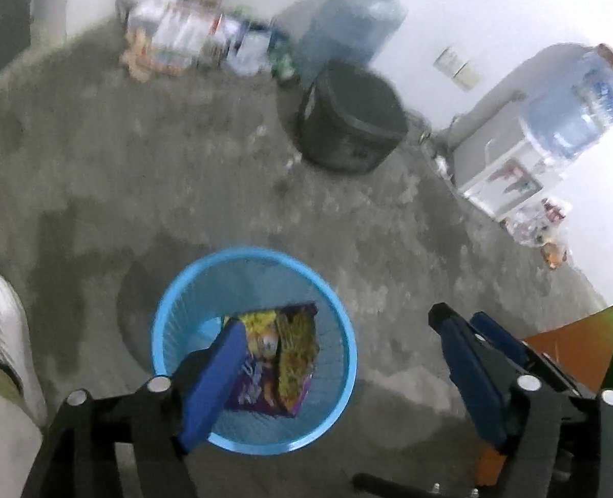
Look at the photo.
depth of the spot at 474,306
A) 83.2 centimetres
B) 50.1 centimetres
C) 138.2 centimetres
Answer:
A) 83.2 centimetres
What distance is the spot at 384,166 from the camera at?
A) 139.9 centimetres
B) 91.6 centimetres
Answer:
B) 91.6 centimetres
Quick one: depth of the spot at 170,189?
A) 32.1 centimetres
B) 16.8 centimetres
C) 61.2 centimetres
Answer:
C) 61.2 centimetres
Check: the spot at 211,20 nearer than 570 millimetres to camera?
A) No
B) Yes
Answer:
A) No
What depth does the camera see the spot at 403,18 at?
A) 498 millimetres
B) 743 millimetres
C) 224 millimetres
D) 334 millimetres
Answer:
B) 743 millimetres
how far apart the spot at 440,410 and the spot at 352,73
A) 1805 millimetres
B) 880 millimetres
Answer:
B) 880 millimetres
